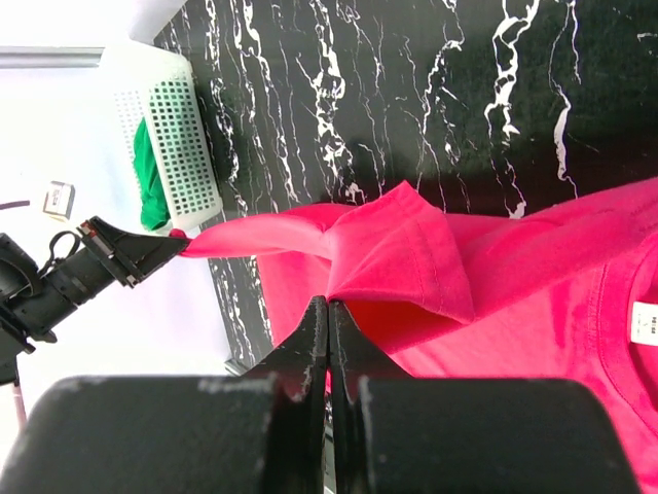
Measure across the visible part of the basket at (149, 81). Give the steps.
True span ~ 30.9 cm
Edges: (139, 43), (188, 229)
Span in pixels = sqrt((188 - 139)**2 + (229 - 43)**2) = 192 px
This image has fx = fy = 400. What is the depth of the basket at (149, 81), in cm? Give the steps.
Depth = focal length * true span / span in pixels = 400 * 30.9 / 192 = 64.4 cm
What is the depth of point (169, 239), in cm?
55.0
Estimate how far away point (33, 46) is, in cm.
70.8
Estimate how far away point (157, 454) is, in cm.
3.0
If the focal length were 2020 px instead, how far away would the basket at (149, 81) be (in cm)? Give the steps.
Depth = focal length * true span / span in pixels = 2020 * 30.9 / 192 = 325.1 cm
